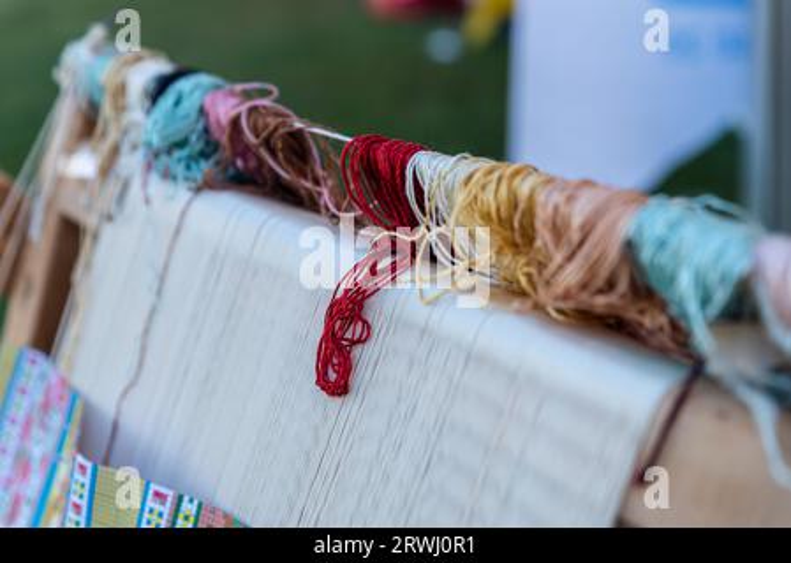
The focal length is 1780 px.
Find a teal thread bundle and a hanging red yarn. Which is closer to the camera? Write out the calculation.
Teal thread bundle: pixel (694, 259), depth ≈ 108.0 cm
Hanging red yarn: pixel (379, 263), depth ≈ 134.8 cm
Depths: 108.0 < 134.8
Answer: teal thread bundle
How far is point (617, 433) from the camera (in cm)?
111.4
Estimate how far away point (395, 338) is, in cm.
129.0
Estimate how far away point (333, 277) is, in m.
1.376
